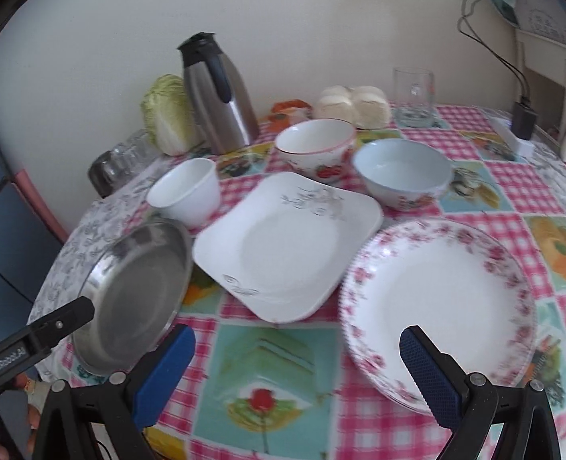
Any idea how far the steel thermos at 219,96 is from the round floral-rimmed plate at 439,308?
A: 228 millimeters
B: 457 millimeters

B

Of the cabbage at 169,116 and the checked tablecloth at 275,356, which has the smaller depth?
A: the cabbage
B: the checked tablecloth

B

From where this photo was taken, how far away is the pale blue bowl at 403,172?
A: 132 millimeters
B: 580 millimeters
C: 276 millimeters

C

